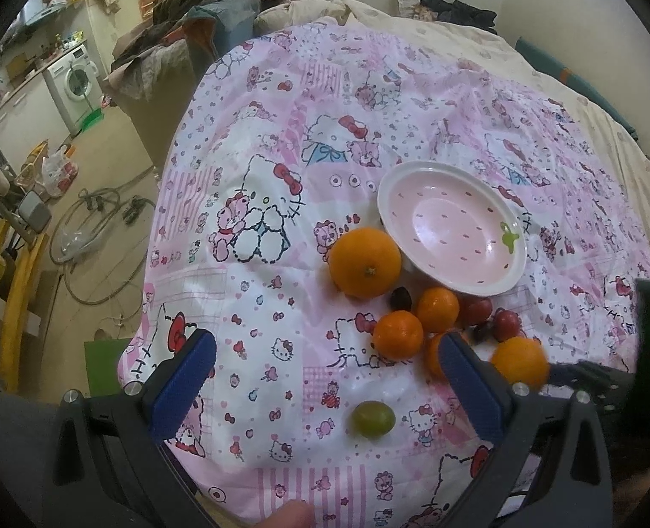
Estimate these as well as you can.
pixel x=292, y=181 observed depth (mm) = 288
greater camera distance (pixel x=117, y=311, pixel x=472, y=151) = pixel x=117, y=311
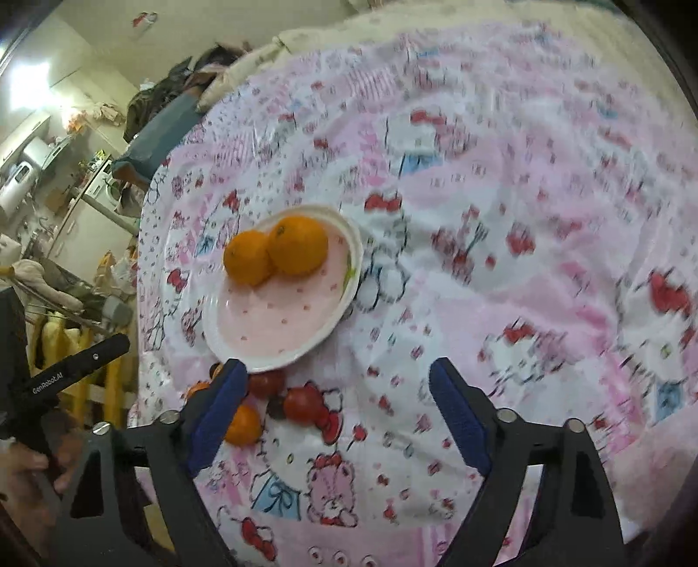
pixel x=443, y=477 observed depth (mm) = 131
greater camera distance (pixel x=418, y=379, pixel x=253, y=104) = pixel x=253, y=104
